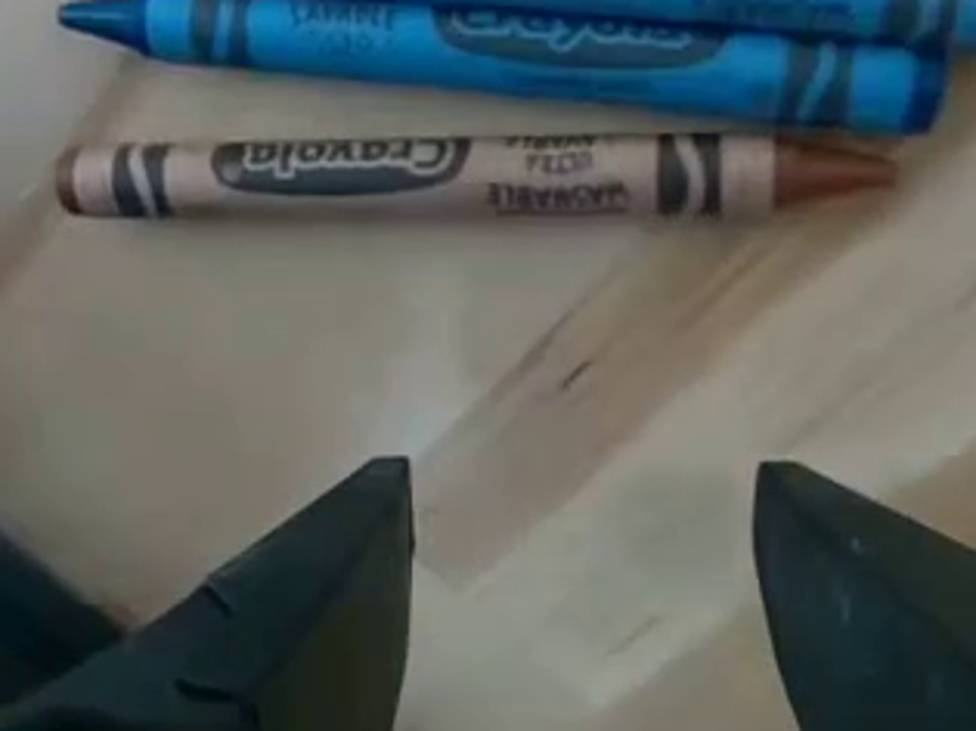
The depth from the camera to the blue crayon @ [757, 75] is 3.8 in.
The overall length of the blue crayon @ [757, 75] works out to 3.5 in.
